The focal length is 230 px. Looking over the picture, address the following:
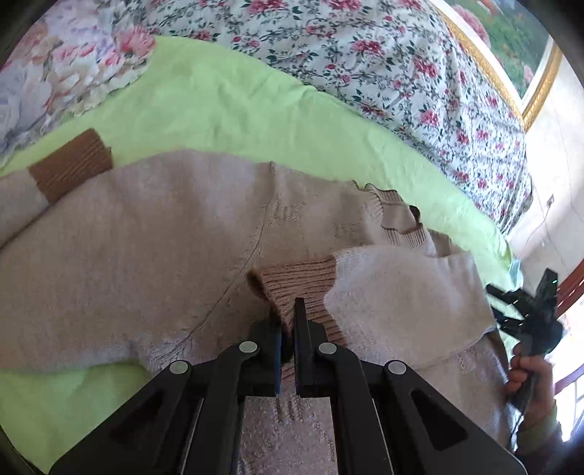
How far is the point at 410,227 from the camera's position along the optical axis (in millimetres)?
285

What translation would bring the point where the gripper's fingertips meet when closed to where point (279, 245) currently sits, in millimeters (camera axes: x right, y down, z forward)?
(-5, -35, 37)

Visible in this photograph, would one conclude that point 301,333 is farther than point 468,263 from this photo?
No

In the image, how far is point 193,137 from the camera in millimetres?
215

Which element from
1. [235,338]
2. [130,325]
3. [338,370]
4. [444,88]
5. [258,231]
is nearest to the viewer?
[338,370]

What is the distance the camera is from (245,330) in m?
0.122

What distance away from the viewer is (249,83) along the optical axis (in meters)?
0.261

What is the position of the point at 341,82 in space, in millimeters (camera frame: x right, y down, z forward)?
(88, -266, 289)

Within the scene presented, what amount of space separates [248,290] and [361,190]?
0.185m

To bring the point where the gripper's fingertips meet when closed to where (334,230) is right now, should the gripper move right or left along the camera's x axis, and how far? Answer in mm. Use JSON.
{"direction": "right", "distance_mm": 43}

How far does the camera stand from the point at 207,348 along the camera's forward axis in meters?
0.106

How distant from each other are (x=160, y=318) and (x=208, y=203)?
8.6 cm

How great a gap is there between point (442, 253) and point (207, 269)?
361 millimetres

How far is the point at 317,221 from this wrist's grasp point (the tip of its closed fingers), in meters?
0.093

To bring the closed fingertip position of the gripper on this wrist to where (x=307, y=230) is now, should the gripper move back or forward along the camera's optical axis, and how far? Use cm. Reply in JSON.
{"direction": "forward", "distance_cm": 5.8}

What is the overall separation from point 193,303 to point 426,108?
0.450 metres

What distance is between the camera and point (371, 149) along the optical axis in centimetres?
33.5

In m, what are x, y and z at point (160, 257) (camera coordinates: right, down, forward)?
(-0.076, 0.007, 0.121)

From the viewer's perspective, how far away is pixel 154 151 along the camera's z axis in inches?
7.06

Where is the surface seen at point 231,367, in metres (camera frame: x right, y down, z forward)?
(-0.019, 0.041, 0.069)

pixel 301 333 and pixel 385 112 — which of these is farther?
pixel 385 112

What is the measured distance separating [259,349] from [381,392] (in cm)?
4.9

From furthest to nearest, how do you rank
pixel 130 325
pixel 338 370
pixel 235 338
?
pixel 235 338, pixel 130 325, pixel 338 370

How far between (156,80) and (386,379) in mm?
372

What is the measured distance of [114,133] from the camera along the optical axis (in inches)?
6.68

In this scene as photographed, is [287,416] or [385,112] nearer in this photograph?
[287,416]

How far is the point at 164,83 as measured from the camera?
0.685 feet
